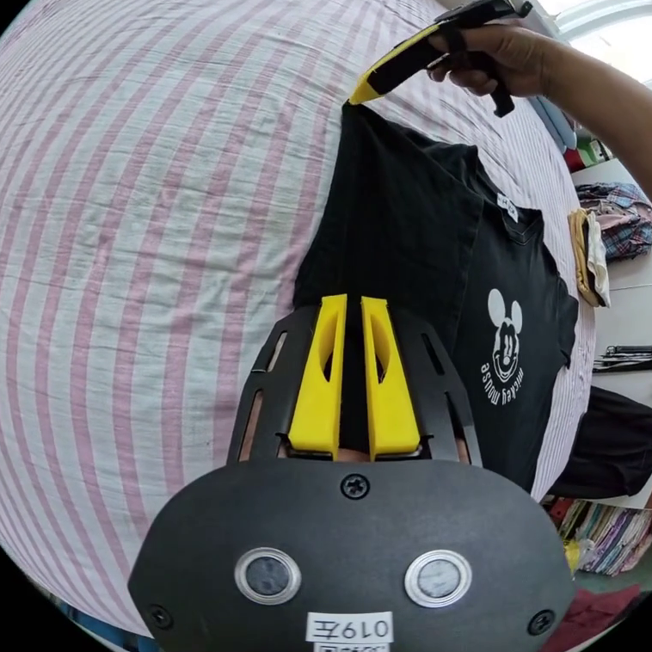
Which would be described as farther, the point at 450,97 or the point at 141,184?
the point at 450,97

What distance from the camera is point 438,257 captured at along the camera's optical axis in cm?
27.4

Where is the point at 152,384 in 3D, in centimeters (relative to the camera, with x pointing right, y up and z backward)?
(-13.7, -4.9, -16.4)

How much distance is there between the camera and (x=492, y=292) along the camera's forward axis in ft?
1.051

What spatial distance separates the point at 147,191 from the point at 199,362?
0.150 m

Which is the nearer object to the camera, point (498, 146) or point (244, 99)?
point (244, 99)

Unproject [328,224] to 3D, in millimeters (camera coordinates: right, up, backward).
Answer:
(1, 94, -216)

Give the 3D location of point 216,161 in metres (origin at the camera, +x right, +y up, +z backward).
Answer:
(-0.104, 0.146, -0.178)

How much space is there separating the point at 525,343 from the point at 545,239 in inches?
14.24

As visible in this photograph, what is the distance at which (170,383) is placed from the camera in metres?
0.171

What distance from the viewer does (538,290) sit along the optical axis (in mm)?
415

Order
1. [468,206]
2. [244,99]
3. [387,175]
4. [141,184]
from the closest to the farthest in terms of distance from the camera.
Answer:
[141,184], [244,99], [387,175], [468,206]

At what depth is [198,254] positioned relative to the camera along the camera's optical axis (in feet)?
0.592

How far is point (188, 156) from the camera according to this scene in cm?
16.6

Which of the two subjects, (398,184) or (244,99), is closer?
(244,99)

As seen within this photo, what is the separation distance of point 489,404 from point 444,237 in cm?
26.7

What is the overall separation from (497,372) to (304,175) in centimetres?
39.2

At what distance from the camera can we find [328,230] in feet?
0.708

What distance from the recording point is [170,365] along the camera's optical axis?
0.564 feet

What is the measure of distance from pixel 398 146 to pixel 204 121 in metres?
0.238

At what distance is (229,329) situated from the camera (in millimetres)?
194

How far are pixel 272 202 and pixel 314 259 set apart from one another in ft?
0.219

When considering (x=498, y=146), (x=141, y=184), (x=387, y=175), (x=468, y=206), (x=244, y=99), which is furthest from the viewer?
(x=498, y=146)
